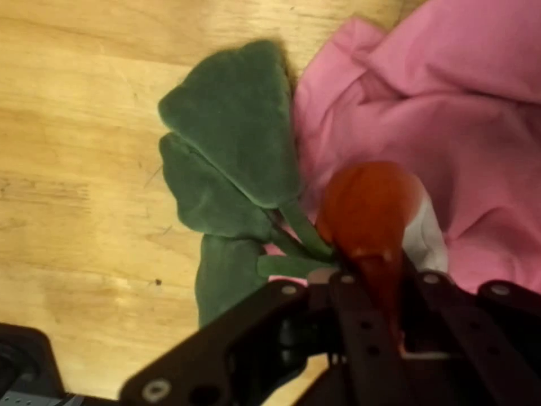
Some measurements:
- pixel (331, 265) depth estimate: 15.6 centimeters
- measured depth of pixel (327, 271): 14.6 centimeters
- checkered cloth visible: N
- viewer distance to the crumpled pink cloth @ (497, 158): 19.6 centimeters
